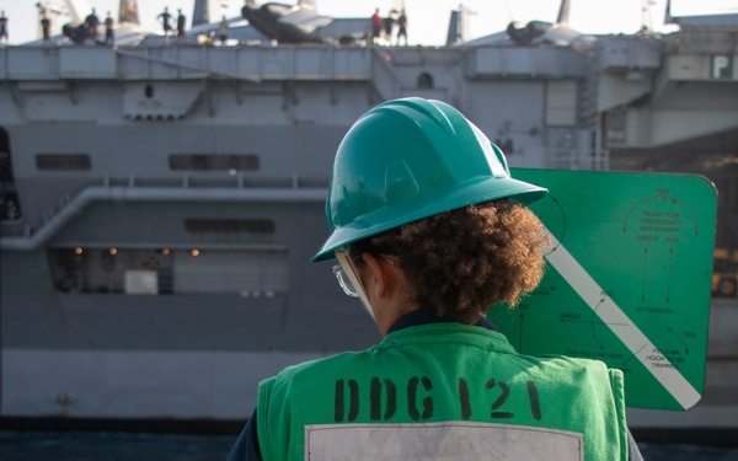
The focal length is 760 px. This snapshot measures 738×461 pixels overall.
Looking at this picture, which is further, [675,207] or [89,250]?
[89,250]

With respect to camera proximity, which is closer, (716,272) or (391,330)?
(391,330)

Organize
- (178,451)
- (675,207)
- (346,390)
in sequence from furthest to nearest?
(178,451) > (675,207) > (346,390)

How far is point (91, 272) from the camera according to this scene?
13.0 meters

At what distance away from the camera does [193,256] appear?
12.8 meters

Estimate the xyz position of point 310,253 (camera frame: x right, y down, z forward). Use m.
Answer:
(-0.96, 0.38, 12.44)

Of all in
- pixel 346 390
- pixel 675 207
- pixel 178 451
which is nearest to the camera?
pixel 346 390

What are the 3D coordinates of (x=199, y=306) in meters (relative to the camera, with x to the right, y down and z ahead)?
(-2.80, 1.26, 12.56)

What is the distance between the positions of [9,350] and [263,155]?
215 inches

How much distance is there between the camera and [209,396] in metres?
12.7

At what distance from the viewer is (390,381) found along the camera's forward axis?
1.24 meters

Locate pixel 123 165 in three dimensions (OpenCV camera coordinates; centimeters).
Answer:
(-406, -108, 1254)

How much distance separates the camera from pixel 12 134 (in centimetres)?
1262

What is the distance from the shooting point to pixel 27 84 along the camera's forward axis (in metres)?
12.3

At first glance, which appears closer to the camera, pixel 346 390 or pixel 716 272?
pixel 346 390

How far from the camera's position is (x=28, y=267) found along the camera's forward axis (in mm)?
12664

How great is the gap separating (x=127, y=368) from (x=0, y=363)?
220cm

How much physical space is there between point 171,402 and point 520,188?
1225 centimetres

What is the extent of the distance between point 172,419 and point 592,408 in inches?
489

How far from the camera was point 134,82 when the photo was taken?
12.3 metres

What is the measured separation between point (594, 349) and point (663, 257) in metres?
0.29

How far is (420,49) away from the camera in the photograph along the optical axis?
12.8 m

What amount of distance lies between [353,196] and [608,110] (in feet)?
37.9
